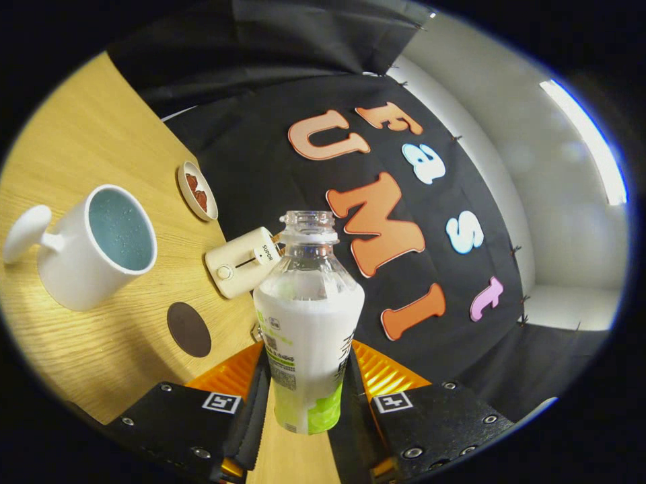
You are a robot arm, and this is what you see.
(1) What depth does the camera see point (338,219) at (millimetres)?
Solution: 731
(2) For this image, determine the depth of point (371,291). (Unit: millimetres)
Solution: 716
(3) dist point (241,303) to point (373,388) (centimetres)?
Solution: 46.5
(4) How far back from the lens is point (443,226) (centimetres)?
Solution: 82.8
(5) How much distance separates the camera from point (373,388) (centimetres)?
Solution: 8.0
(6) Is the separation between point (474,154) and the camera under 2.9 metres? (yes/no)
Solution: Yes
